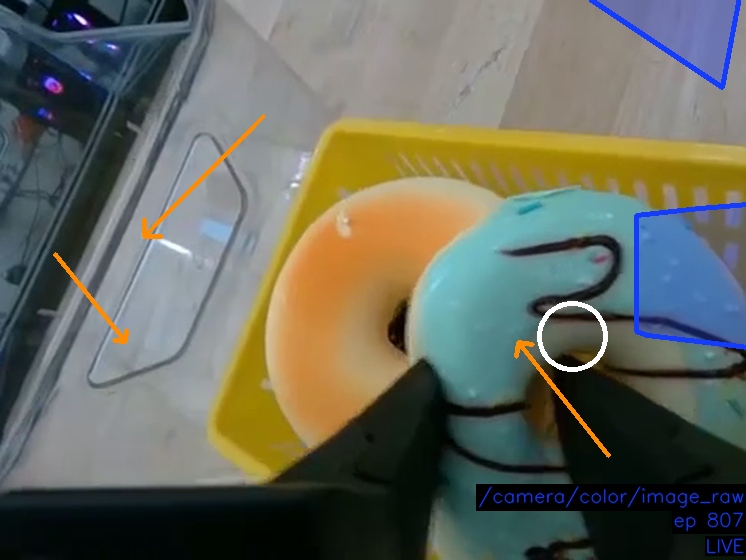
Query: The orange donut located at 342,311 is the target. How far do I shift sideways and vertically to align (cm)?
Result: left 3.7 / up 0.5
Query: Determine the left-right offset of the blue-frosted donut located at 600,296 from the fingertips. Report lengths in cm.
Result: right 1.7
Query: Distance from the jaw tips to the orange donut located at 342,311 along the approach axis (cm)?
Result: 2.2
